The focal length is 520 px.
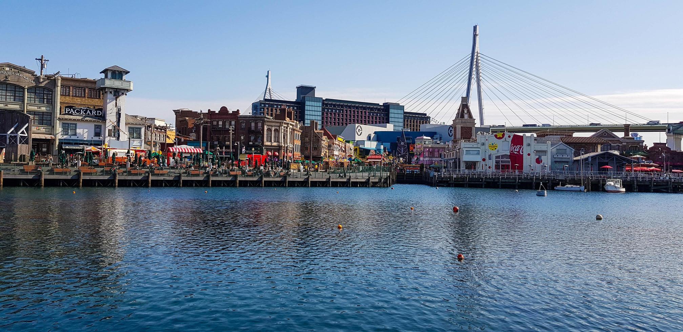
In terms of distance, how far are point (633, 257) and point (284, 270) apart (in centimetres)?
2146

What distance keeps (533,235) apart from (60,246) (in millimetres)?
32460

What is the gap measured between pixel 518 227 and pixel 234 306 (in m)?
30.1

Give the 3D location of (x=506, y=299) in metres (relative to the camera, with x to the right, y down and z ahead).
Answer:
(7.10, 5.76, 22.31)

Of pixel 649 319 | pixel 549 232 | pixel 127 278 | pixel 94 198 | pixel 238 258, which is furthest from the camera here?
pixel 94 198

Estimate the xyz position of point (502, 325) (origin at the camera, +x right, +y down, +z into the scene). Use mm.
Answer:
(5943, 5906, 19156)

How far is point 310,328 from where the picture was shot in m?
18.5

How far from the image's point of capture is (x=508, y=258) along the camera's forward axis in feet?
101

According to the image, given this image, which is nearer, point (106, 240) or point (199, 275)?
point (199, 275)

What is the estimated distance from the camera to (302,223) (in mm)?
43625

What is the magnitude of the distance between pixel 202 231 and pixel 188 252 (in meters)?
7.98

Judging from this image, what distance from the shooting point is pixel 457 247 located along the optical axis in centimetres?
3391

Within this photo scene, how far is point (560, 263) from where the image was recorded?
29.6m

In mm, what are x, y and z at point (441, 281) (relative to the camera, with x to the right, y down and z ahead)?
(4882, 5609, 25266)

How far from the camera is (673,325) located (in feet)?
63.9

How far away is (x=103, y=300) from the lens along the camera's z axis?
20.8 metres

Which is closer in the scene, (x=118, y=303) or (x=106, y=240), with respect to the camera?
(x=118, y=303)

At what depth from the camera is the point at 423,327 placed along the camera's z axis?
18.9 metres

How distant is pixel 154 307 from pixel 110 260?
8818 millimetres

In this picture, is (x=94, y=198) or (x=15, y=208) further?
(x=94, y=198)

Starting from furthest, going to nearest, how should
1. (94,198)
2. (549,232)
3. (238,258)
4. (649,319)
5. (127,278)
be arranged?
(94,198) → (549,232) → (238,258) → (127,278) → (649,319)

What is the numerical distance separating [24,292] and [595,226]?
43089 mm

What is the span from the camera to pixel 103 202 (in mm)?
55312
